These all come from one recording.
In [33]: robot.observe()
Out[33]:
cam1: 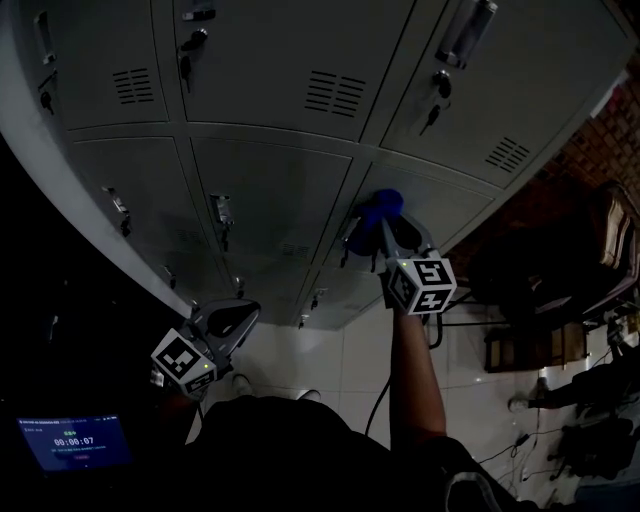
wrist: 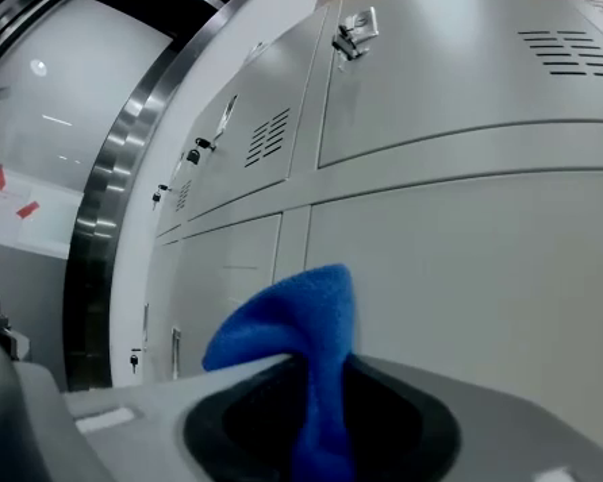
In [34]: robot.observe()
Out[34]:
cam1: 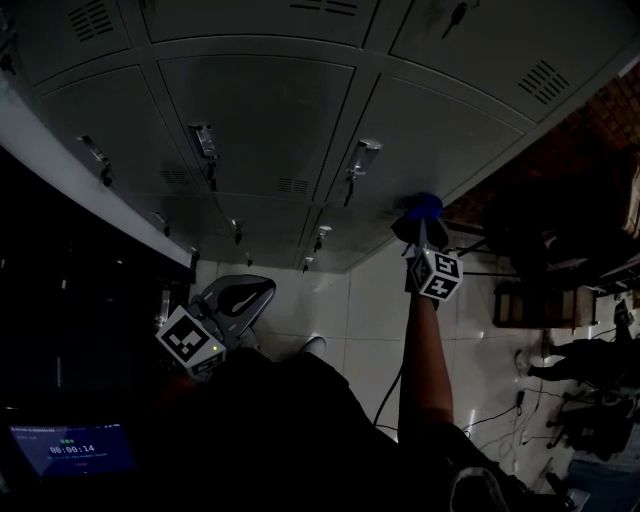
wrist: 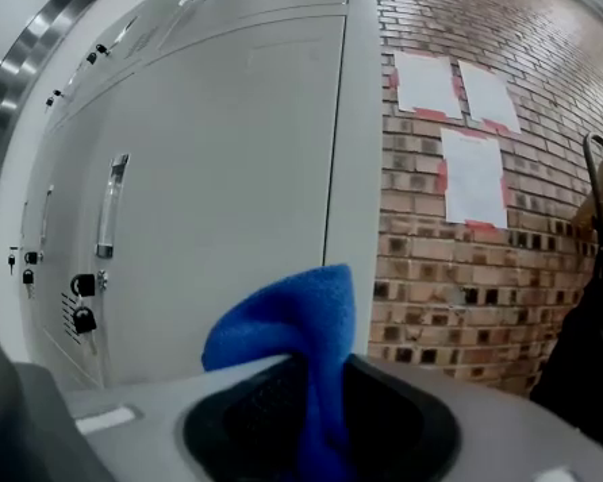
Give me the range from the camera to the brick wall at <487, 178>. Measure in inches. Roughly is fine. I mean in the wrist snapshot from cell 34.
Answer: Roughly 18 inches.
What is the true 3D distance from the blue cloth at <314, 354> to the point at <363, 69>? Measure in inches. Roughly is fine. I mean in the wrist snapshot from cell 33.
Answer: 9 inches
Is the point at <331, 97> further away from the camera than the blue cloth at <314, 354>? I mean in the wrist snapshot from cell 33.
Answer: yes
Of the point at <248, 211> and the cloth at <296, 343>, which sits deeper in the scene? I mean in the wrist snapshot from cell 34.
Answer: Looks like the point at <248, 211>.
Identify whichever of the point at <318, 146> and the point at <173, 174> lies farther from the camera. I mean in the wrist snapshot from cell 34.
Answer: My answer is the point at <173, 174>.
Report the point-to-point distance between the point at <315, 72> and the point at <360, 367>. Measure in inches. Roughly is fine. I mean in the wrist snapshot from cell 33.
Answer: About 12 inches.
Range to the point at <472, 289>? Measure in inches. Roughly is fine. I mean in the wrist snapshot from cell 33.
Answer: The depth is 3 inches.
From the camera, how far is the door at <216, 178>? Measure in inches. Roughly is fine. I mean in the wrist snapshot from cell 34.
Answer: It's about 6 inches away.
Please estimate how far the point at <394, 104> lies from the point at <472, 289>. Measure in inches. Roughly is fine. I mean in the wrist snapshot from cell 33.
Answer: My estimate is 5 inches.
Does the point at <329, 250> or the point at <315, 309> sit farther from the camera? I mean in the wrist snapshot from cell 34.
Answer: The point at <329, 250>, I'd say.
